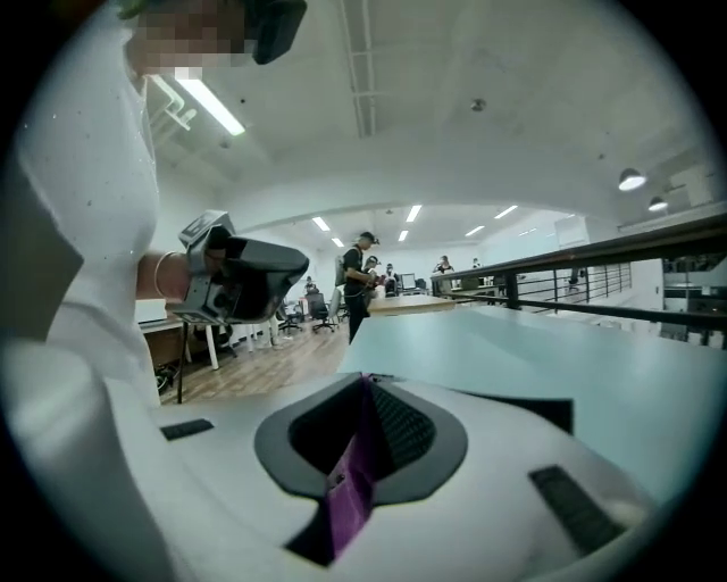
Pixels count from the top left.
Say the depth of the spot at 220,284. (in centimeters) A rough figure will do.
17 cm
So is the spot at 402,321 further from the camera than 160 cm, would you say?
no
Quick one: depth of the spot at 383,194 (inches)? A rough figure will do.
93 in
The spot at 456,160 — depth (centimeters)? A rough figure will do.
219 cm
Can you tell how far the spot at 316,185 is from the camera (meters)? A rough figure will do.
2.42 m
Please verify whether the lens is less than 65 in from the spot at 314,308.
no
